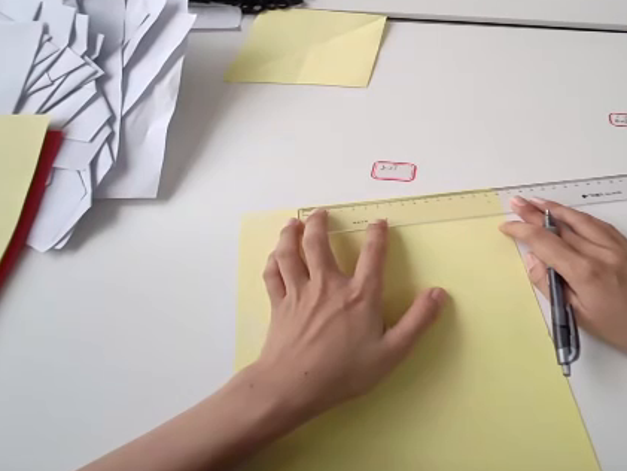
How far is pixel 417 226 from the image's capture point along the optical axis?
36.8 cm

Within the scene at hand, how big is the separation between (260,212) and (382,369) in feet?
0.611

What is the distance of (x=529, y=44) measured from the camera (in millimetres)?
444

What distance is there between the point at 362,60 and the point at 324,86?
59 mm

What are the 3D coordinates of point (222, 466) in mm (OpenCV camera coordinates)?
(-41, 154, 288)

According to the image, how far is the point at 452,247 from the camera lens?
0.355 metres

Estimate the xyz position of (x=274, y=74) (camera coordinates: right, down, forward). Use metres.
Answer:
(-0.039, -0.219, 0.472)

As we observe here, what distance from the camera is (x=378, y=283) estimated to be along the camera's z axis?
0.324m

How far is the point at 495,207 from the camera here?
0.364m

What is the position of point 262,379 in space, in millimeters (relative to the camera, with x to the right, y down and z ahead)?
(-24, 102, 294)

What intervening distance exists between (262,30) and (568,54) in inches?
13.42

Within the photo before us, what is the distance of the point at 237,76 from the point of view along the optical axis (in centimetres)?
47.7

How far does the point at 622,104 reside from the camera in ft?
1.286

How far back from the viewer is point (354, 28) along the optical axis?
0.488 metres

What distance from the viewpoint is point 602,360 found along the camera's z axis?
30.2cm
